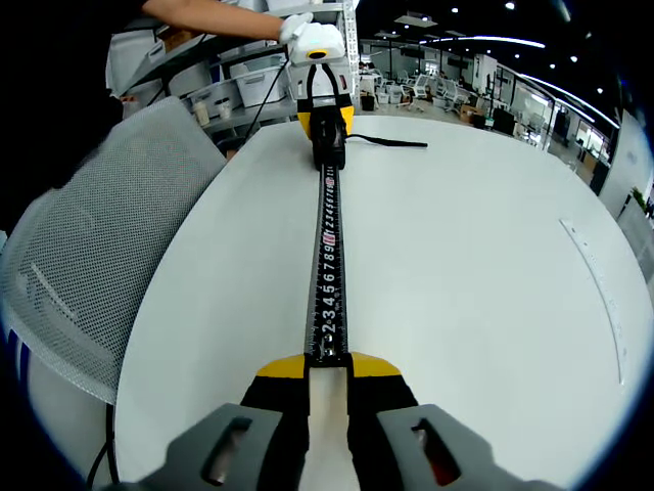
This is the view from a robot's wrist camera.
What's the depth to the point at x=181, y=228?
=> 234 millimeters
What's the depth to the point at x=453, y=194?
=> 232 millimeters
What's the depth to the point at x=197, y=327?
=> 144 millimeters
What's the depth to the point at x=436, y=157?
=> 306 millimeters
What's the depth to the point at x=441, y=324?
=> 133 millimeters
